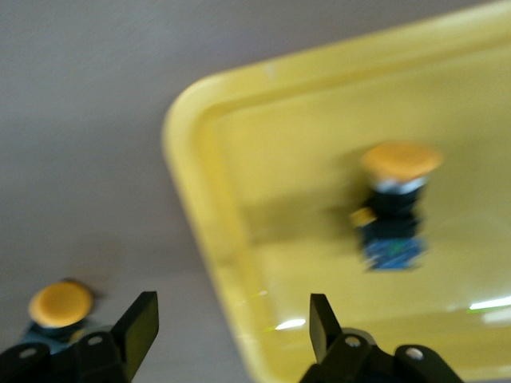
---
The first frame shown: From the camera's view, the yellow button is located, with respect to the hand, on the left.
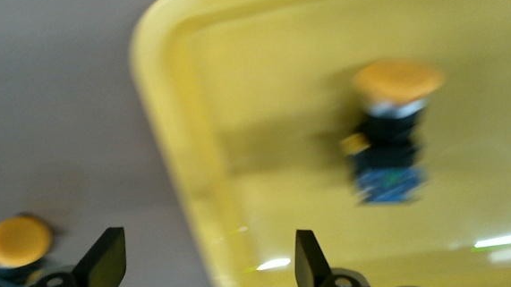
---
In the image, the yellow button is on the left.
